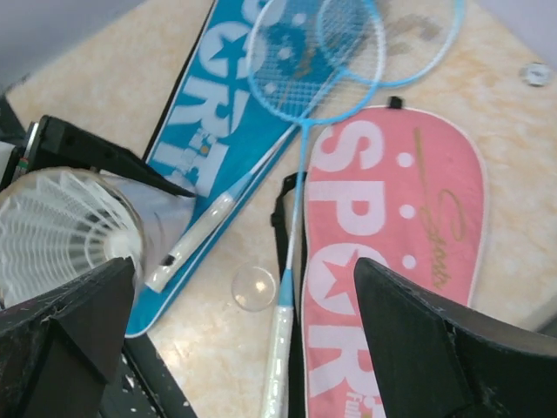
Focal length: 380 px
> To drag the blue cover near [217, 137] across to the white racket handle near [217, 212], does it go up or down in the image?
down
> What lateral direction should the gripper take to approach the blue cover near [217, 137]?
left
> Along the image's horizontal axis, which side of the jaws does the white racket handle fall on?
left
